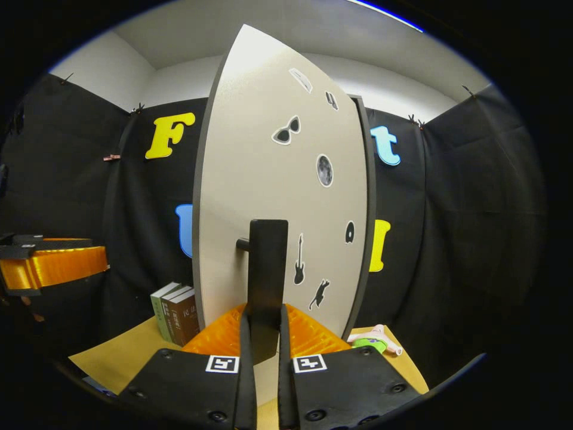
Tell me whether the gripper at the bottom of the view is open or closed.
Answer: The gripper looks closed, with its fingers around a dark bar handle.
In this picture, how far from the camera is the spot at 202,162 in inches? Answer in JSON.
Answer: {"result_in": 5.1}
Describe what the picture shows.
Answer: A fisheye view shows a gripper with orange fingers at the dark handle of a pale door covered in black-and-white stickers, with books on a yellowish surface and colourful letters on black curtains behind.
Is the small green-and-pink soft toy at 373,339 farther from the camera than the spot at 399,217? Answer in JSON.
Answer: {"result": false}
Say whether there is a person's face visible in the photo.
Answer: No, there isn't.
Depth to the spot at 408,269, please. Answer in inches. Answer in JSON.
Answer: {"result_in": 37.6}
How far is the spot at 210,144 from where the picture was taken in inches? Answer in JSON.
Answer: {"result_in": 5.2}
